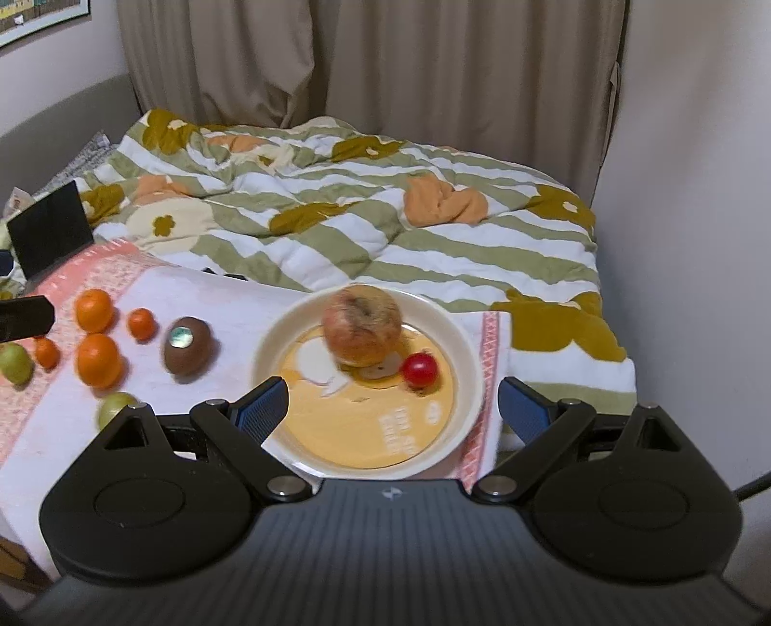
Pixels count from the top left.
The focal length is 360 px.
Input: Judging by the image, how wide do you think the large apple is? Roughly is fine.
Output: approx. 0.07 meters
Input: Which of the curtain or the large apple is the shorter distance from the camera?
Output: the large apple
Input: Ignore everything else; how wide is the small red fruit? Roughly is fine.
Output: approx. 0.03 meters
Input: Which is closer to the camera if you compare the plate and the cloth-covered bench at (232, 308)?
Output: the plate
